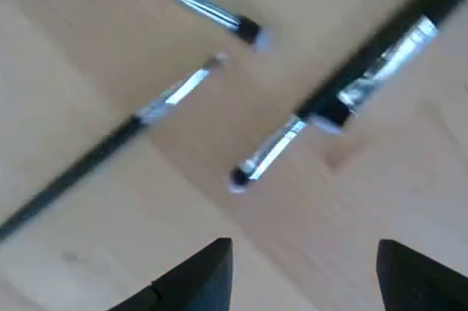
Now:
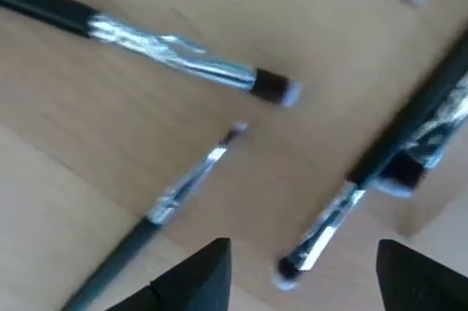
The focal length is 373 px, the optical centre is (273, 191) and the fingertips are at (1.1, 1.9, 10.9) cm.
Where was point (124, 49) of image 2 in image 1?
out of view
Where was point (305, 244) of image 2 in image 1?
[256, 159]
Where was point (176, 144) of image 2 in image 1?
[170, 62]
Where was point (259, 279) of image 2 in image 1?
[215, 185]
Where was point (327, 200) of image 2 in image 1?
[277, 127]
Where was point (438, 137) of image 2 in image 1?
[364, 93]
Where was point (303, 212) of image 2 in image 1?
[258, 133]
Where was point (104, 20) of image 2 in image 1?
out of view
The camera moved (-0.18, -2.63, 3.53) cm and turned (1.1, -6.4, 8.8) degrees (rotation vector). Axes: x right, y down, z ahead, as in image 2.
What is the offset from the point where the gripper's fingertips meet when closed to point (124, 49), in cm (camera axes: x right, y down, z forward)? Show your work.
Match in image 1: out of view, so can't triangulate
Depth by eye ≈ 9.7 cm
Right of the camera = (x − centre x) × depth ÷ focal length = (124 − 273) × 9.7 ÷ 373 = -3.9 cm
Down from the camera = (y − centre y) × depth ÷ focal length = (49 − 191) × 9.7 ÷ 373 = -3.7 cm
Offset = (right, down, depth) − fingertips = (-3.9, -3.7, 9.7) − (1.1, 1.9, 10.9) = (-5.0, -5.6, -1.2) cm
Would closing now pinch that exact spot? no
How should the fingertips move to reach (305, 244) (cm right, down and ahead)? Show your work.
Match in image 1: (256, 159)
Lens distortion: small
With the camera's turn undone = (256, 159) rotated by (-1.1, 6.4, -8.8) degrees = (293, 166)
Parallax in y = 166 − 244 = -78 px
Pixels from centre = 166 − 191 = -25 px
Depth = (focal length × move down − pixels from centre × move ahead) ÷ parallax = (373 × (-2.63) − (-25) × 3.53) ÷ (-78) = (-980.99 − (-88.25)) ÷ (-78) = -892.74 ÷ (-78) = 11.4 cm
Right of the camera = (x − centre x) × depth ÷ focal length = (305 − 273) × 11.4 ÷ 373 = 1.0 cm
Down from the camera = (y − centre y) × depth ÷ focal length = (244 − 191) × 11.4 ÷ 373 = 1.6 cm
Offset = (right, down, depth) − fingertips = (1.0, 1.6, 11.4) − (1.1, 1.9, 10.9) = (-0.1, -0.3, 0.5) cm
Would closing now pinch that exact spot? maybe
